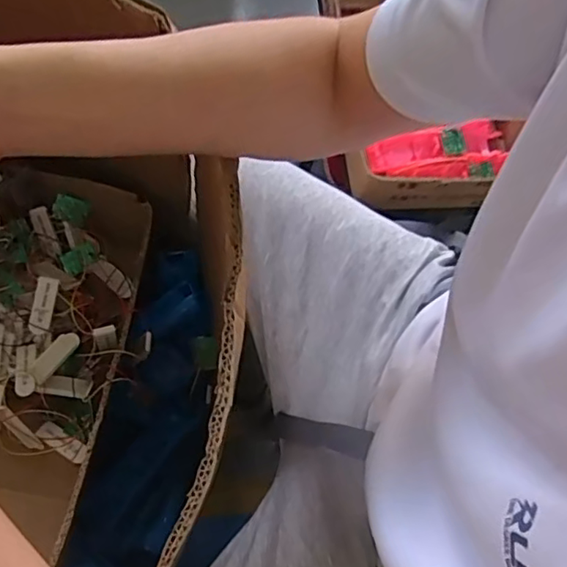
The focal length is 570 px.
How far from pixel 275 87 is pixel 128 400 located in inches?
12.91

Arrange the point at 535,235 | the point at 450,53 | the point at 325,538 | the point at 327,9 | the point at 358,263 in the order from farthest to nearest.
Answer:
the point at 327,9
the point at 358,263
the point at 325,538
the point at 450,53
the point at 535,235

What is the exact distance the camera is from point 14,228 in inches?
21.22

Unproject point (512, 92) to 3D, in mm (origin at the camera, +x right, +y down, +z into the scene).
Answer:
(107, -87, 322)

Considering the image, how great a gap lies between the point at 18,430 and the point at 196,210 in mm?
286

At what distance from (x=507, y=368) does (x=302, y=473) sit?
26.6cm

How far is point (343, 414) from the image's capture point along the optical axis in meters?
0.478

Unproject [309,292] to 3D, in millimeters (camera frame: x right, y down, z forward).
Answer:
(22, 13, 557)

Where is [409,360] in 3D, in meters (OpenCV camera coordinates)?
(0.092, 0.061, 0.447)

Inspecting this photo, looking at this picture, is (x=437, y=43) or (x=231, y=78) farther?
(x=231, y=78)

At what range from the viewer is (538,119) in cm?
28.5

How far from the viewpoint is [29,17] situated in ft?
1.629

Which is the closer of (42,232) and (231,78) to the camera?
(231,78)

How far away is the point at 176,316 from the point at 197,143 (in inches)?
10.20

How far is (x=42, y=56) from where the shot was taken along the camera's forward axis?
1.035ft

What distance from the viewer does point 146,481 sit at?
0.520 metres

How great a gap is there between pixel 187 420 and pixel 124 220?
0.230 metres

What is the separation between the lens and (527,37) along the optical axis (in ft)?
0.986

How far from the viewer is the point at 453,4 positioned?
0.321 metres

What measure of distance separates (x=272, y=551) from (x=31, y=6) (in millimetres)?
487

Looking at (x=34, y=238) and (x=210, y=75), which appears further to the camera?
(x=34, y=238)

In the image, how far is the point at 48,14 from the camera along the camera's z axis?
48.7 centimetres

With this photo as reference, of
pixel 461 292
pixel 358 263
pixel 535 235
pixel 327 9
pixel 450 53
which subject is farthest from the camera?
pixel 327 9
